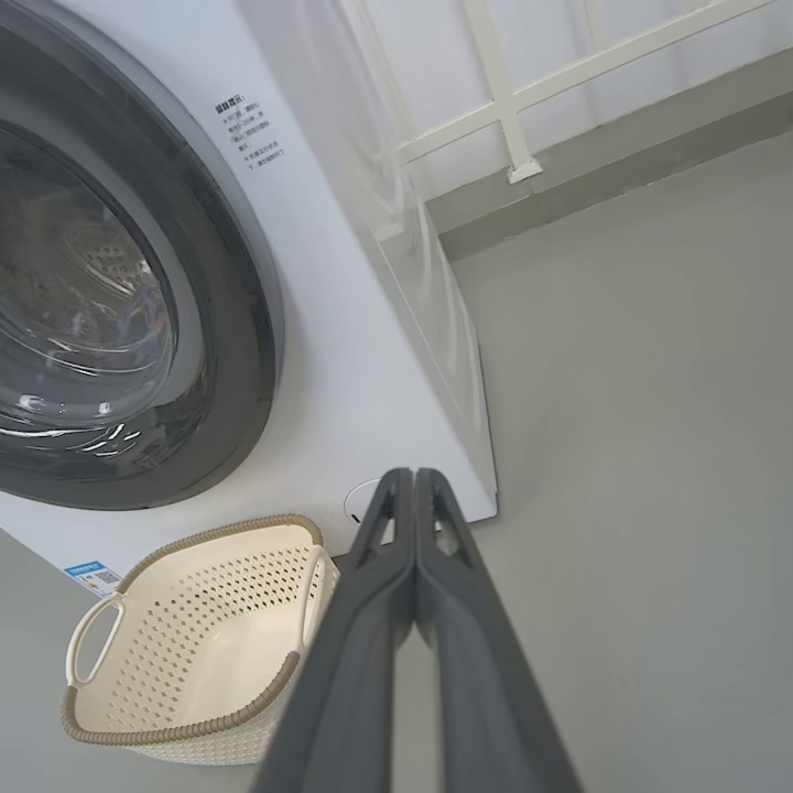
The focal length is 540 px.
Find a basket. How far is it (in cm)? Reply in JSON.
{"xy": [180, 697], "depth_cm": 61.4}
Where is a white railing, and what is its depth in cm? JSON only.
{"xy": [512, 97], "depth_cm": 103.6}
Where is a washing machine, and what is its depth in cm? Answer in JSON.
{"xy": [67, 238], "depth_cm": 43.8}
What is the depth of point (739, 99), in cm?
102.6
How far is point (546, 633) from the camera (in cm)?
48.4
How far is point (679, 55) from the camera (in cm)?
108.7
